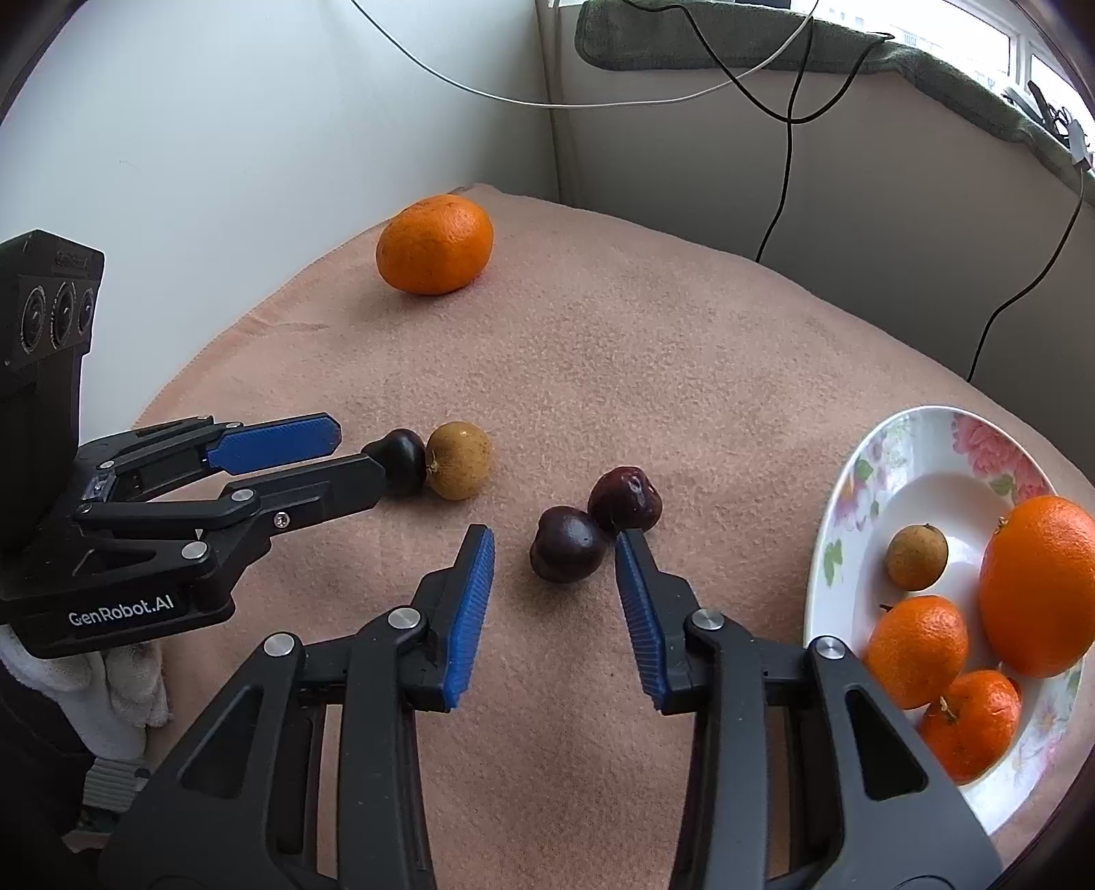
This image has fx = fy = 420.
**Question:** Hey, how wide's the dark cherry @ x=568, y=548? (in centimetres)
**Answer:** about 2.2 cm

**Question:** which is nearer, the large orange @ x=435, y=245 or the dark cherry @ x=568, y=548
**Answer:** the dark cherry

